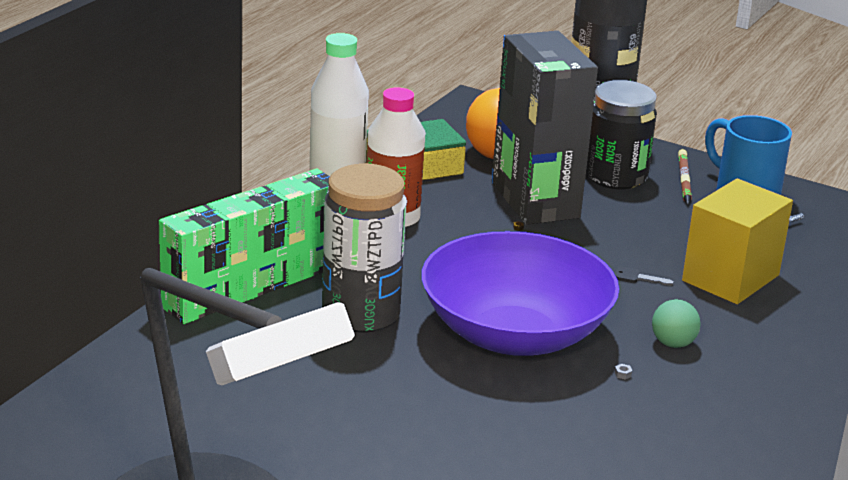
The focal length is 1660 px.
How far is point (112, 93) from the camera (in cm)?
191.1
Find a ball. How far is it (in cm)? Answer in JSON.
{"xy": [676, 323], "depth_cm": 146.1}
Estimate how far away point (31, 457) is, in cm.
129.6
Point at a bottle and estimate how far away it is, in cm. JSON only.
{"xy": [338, 109], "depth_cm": 161.6}
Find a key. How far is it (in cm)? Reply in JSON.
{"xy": [635, 276], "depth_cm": 158.7}
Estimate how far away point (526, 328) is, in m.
1.494
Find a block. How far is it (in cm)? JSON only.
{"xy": [736, 240], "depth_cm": 153.4}
